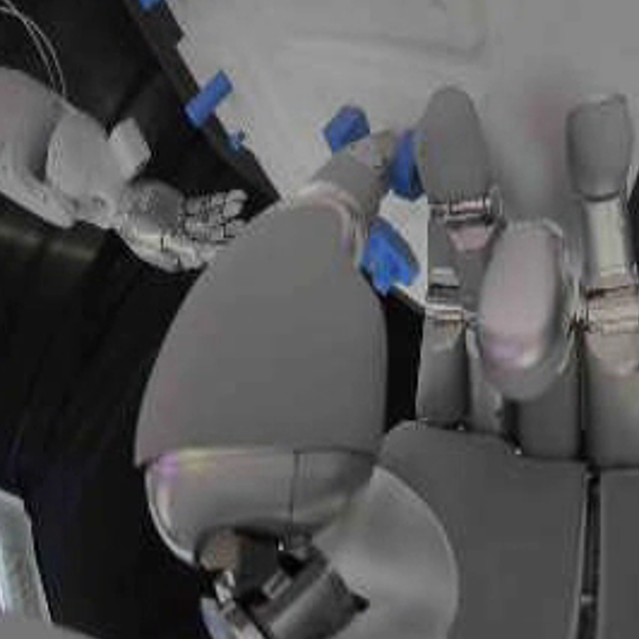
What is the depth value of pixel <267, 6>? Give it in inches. 4.7in
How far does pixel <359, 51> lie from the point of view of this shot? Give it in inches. 4.4in
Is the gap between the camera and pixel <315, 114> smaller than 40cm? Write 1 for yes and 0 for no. 1
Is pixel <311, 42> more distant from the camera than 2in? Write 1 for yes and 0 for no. 1
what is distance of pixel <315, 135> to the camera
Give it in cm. 17.9cm
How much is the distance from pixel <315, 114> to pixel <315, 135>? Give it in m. 0.017m
